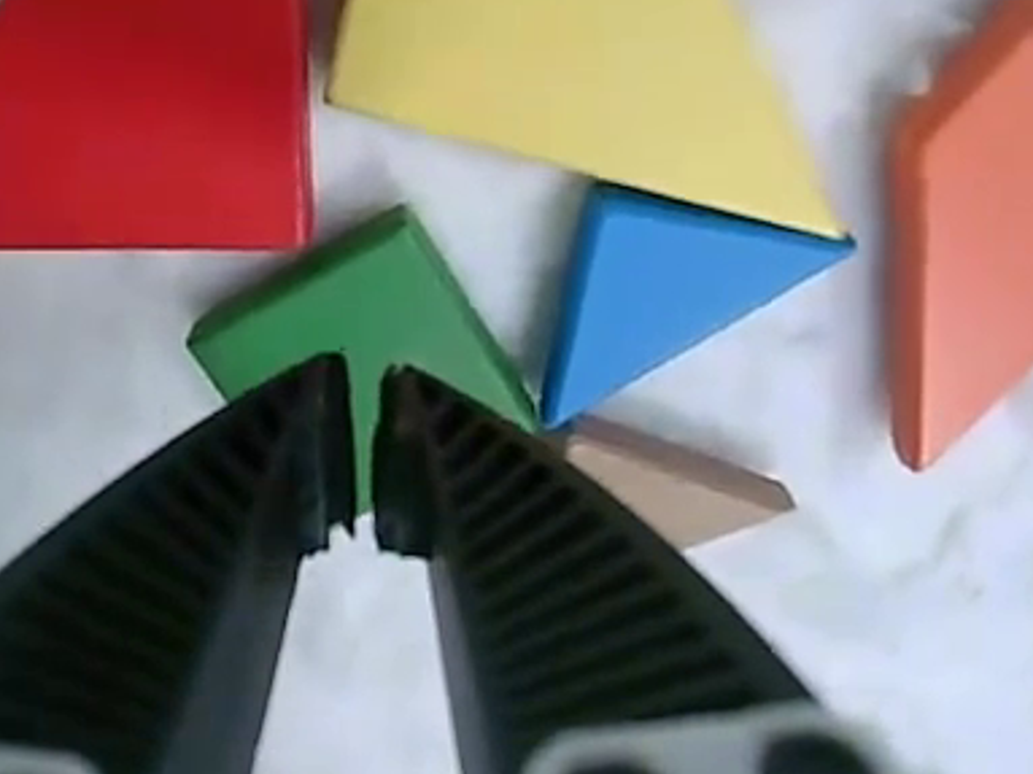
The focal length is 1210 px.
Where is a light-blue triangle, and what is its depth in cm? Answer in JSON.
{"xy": [667, 273], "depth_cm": 15.9}
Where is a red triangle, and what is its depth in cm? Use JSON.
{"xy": [122, 106], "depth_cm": 15.2}
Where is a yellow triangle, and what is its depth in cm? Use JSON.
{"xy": [540, 12], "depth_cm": 14.7}
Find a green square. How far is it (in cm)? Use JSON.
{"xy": [373, 300], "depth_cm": 16.0}
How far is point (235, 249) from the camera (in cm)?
16.0
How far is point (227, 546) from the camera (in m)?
0.100
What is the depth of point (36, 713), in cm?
8.2
